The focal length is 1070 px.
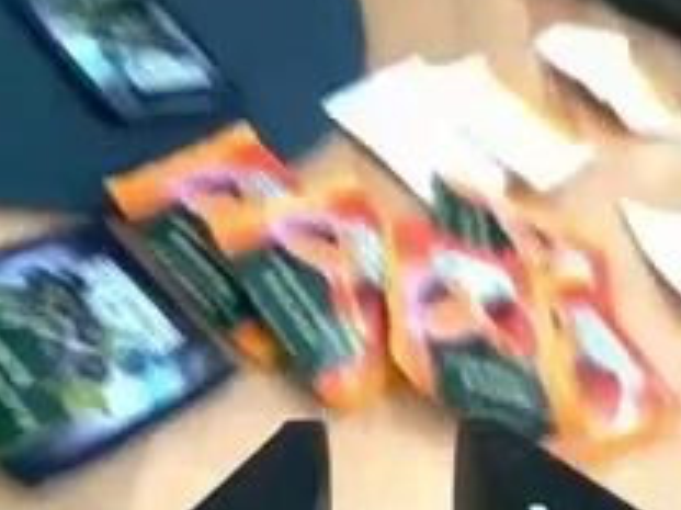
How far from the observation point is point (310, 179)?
365 mm

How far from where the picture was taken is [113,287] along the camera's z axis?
28.0cm

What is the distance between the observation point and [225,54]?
0.394m

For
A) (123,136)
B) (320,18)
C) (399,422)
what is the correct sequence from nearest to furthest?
(399,422) < (123,136) < (320,18)

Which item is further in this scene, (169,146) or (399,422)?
(169,146)

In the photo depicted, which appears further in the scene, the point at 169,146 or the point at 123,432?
the point at 169,146

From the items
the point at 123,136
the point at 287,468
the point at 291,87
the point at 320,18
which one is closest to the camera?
the point at 287,468

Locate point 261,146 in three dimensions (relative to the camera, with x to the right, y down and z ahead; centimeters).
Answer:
(-2.7, -3.6, 35.2)

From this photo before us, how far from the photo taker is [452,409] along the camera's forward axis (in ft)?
1.039

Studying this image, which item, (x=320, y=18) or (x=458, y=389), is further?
(x=320, y=18)

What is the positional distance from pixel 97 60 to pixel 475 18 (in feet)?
0.789

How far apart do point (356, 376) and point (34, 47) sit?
5.93 inches

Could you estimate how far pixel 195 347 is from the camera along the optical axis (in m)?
0.278

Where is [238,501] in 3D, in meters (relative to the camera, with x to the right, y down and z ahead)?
(-0.008, 0.019, 0.080)

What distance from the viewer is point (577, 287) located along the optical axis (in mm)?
387

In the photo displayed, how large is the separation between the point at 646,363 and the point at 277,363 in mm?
147

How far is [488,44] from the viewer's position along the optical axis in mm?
519

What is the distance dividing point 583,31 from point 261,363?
1.196ft

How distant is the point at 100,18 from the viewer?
1.194 feet

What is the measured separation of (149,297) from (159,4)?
152 millimetres

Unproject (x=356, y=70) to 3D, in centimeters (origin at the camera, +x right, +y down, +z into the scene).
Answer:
(0.6, -7.4, 43.4)

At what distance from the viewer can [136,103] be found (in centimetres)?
34.0

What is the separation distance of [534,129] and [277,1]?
12.3 cm
